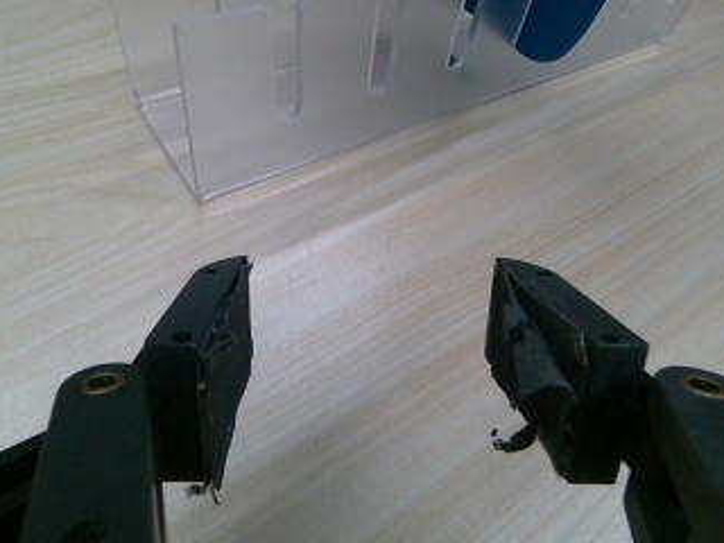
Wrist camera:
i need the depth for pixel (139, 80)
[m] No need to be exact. 0.19 meters
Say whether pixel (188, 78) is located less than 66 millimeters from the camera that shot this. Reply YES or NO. NO
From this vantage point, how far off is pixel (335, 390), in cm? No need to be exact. 14 centimeters
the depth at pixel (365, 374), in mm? 146 millimeters
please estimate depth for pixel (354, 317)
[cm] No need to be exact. 16 centimeters
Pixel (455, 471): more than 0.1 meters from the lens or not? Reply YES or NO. YES
